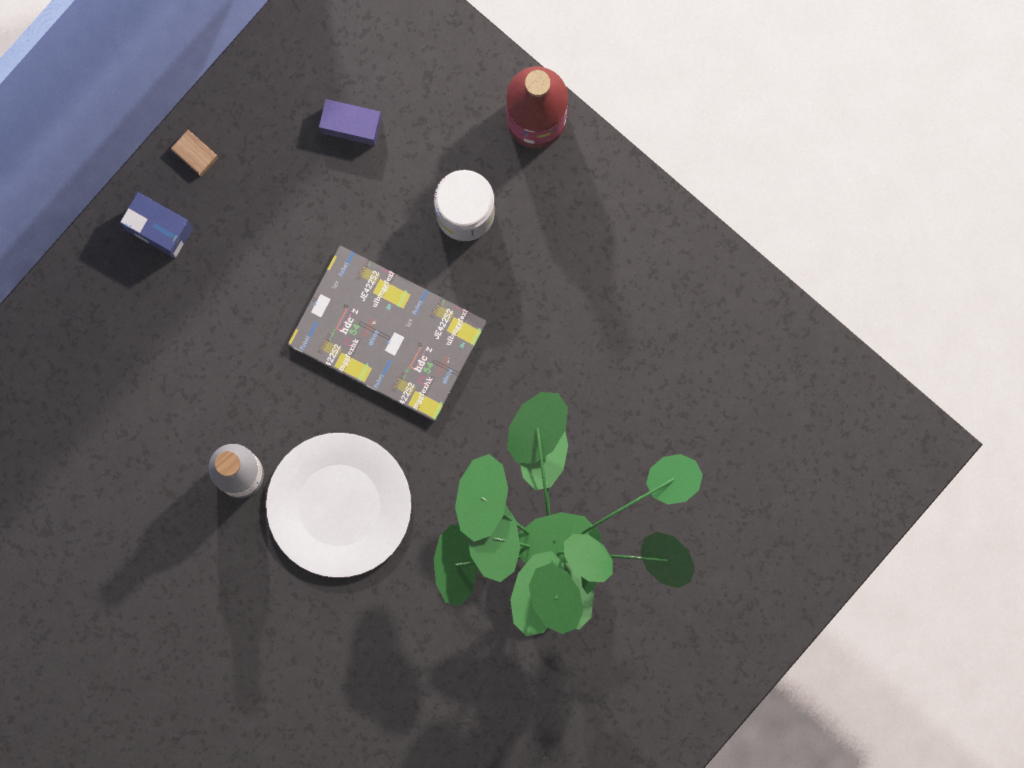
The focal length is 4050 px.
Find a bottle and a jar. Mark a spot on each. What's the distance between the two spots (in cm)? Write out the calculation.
Bottle: pixel (536, 107), depth ≈ 495.5 cm
Jar: pixel (464, 205), depth ≈ 502.6 cm
Offset across the image ≈ 14.7 cm
Depth offset = 502.6 − 495.5 = 7.1 cm
Distance = √(offset across the image² + depth offset²) = √(14.7² + 7.1²) = 16.3 cm
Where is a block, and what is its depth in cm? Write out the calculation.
Pixel: (350, 122)
Opposite edges: (322, 116), (378, 128)
Size in the image = √((378 − 322)² + (128 − 116)²) = 57 px
True size ≈ 7.2 cm
Depth = focal length × true size / size in the image = 4050 × 7.2 / 57 = 511.6 cm
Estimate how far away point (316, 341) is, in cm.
513.9
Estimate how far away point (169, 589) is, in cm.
513.6
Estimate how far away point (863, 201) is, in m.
5.94
